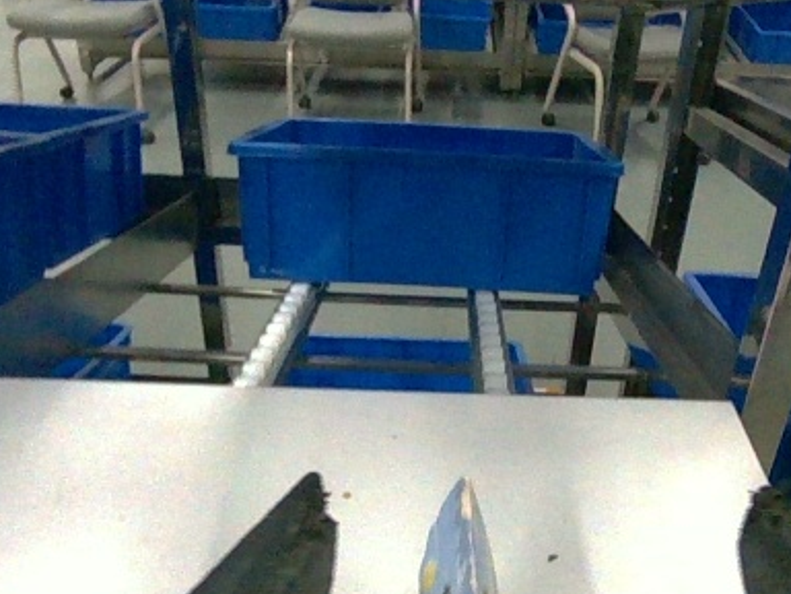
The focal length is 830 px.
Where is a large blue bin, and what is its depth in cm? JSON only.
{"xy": [513, 232], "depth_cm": 101.3}
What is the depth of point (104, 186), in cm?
118.5
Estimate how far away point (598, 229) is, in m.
1.008
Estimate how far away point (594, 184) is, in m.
0.987
